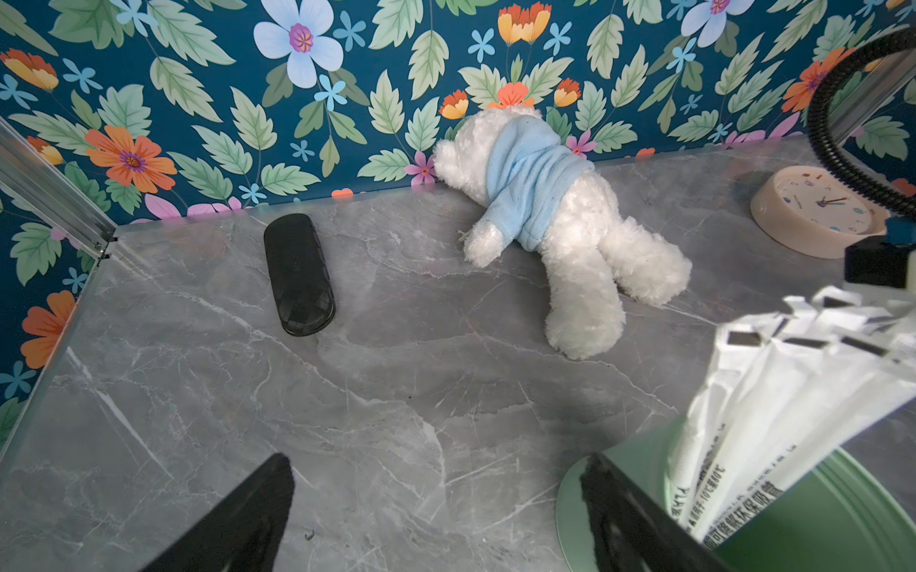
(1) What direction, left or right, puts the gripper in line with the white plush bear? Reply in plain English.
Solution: Hmm, right.
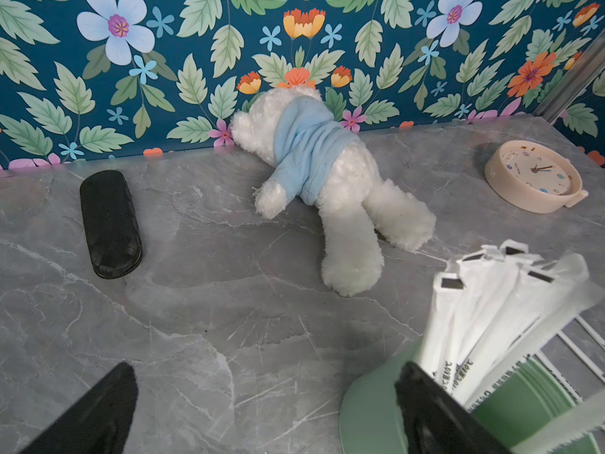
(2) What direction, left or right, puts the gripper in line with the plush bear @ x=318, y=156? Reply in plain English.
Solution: Hmm, right.
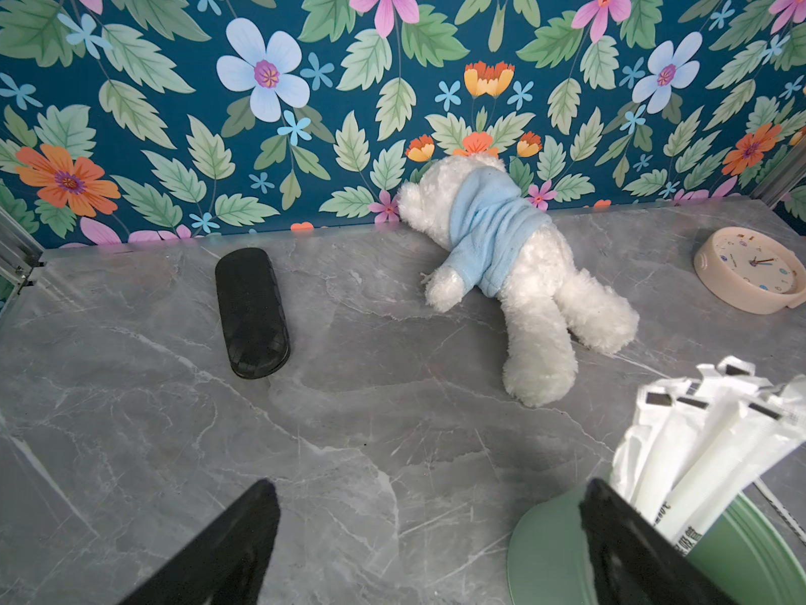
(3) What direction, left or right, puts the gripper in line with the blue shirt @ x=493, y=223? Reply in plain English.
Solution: Hmm, right.
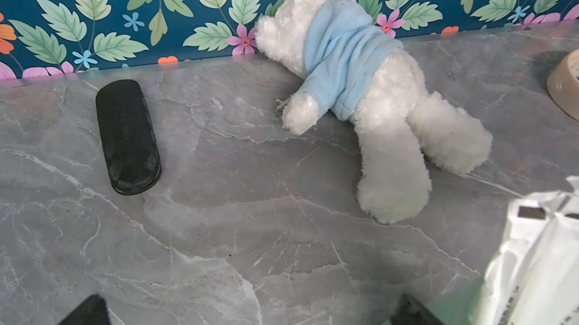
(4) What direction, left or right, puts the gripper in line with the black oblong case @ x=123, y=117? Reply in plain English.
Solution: Hmm, left.
